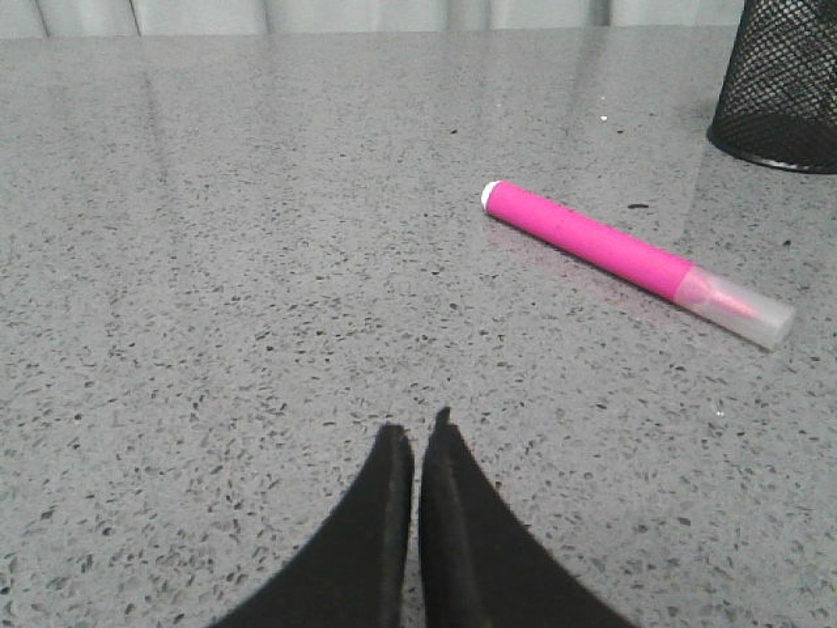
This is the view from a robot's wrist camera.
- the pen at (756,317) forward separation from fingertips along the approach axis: 103 mm
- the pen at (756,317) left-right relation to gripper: right
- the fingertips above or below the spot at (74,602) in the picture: above
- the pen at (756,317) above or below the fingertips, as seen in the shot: above
